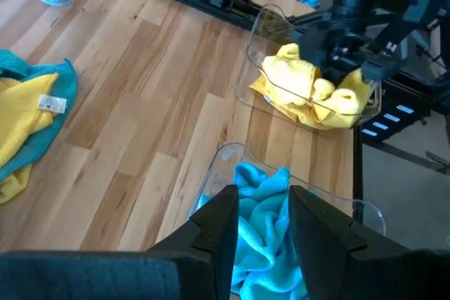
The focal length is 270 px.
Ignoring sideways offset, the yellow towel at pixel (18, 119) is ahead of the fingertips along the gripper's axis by 24 cm.
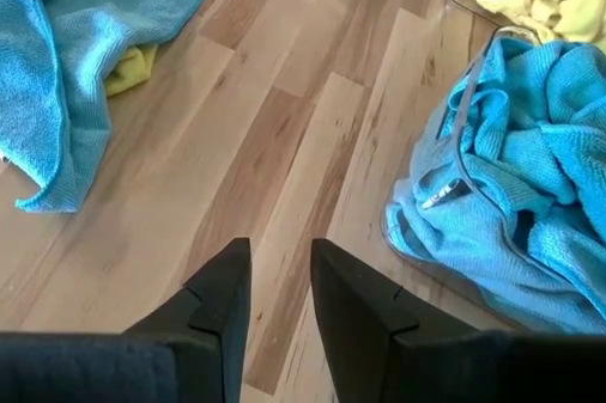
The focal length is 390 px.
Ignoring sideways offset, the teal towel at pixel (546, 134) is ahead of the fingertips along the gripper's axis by 13 cm.
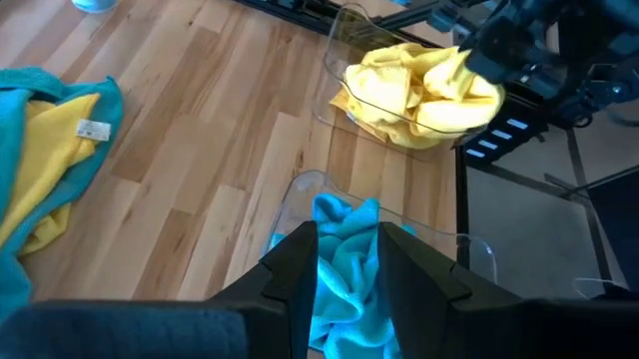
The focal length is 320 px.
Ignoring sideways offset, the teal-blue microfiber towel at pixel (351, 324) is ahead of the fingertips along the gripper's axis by 14 cm.
